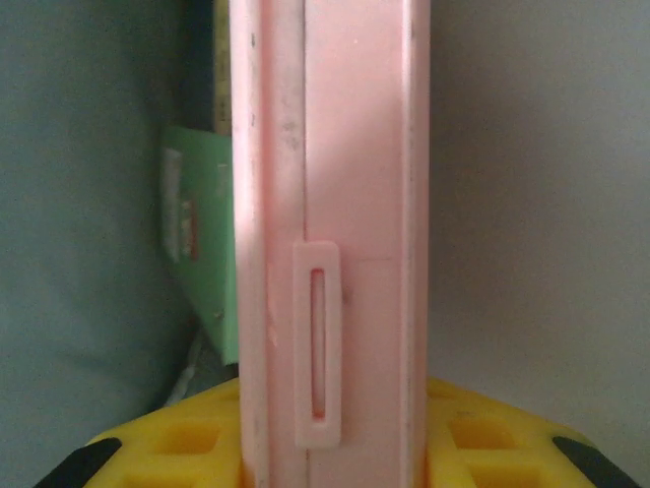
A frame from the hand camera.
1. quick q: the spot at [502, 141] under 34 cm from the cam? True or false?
true
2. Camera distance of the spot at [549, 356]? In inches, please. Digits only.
5
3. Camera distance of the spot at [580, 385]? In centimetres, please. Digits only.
12
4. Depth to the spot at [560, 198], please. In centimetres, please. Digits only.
12
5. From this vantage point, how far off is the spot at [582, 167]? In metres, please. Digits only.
0.11
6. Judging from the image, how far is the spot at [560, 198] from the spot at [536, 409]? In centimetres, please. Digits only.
7
